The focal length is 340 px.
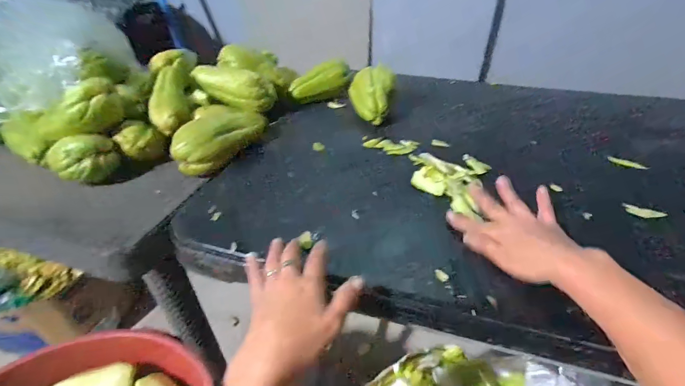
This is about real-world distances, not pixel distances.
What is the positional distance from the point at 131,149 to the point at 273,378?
49.3cm

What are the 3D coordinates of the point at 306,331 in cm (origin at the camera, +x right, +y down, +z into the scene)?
(-3.2, 12.1, 29.9)

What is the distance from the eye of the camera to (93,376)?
527mm

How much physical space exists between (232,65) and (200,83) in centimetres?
7.4

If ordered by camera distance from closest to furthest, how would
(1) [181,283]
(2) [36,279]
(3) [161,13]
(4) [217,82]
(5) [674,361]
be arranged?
(5) [674,361], (4) [217,82], (1) [181,283], (2) [36,279], (3) [161,13]

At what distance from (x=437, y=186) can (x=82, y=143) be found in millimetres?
558

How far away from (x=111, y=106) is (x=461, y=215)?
574 millimetres

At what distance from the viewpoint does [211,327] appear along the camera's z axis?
2.644ft

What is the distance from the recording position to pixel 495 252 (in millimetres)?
390

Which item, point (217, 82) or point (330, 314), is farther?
point (217, 82)

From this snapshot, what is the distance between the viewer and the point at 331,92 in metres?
0.79

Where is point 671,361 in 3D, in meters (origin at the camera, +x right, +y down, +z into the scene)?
(0.240, 0.123, 0.249)

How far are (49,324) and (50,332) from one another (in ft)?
0.12

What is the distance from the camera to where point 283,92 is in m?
0.75

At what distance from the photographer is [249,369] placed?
0.924 ft

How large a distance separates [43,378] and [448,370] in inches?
29.43

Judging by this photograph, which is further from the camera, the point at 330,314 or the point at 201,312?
the point at 201,312

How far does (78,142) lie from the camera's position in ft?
1.76

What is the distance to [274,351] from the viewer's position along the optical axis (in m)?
0.29

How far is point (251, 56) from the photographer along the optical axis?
74.7 centimetres

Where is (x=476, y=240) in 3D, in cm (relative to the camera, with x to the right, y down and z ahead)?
(16.1, 5.6, 41.2)

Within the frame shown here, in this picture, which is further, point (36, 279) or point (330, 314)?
point (36, 279)

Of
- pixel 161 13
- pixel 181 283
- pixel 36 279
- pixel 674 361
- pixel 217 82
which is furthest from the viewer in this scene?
pixel 161 13
